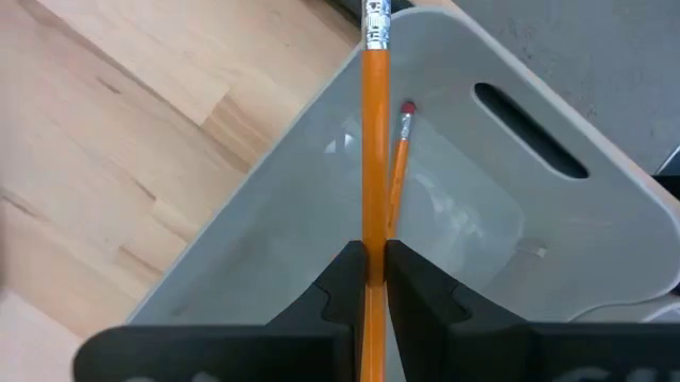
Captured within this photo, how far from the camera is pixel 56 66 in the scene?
179 millimetres

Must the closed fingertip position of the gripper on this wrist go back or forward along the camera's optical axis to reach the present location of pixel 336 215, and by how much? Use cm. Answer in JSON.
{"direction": "forward", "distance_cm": 8.1}

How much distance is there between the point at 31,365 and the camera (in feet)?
0.61

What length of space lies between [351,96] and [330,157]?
34mm

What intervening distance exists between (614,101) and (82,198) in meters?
0.31

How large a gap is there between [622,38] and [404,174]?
0.15 metres

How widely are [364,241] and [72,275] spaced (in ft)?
0.57

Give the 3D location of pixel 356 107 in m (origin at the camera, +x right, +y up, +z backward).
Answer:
(0.008, 0.045, -0.184)

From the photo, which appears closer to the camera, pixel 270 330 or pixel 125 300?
pixel 270 330

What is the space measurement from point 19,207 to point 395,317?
8.13 inches

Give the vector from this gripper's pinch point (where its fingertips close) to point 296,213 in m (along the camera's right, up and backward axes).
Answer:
(-0.035, 0.007, -0.079)

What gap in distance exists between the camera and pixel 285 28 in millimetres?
184

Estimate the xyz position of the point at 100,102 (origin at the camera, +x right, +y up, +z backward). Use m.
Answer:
(-0.128, 0.048, -0.181)

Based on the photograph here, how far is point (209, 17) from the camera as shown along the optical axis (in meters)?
0.18

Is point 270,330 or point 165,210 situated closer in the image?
point 270,330

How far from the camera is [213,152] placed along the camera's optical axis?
0.18 meters

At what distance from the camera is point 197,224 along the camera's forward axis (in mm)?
186

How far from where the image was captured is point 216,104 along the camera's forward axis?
0.18 m

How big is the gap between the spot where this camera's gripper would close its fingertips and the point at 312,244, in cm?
8.5

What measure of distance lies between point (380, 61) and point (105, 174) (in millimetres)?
166

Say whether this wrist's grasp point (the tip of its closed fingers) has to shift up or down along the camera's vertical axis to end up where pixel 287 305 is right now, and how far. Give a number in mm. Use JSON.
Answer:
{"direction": "down", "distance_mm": 44}

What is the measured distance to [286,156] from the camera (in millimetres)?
184

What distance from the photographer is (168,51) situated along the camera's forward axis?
181mm

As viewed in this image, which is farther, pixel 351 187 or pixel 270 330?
pixel 351 187

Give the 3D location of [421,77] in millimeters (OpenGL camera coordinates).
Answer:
(39, 56, -167)
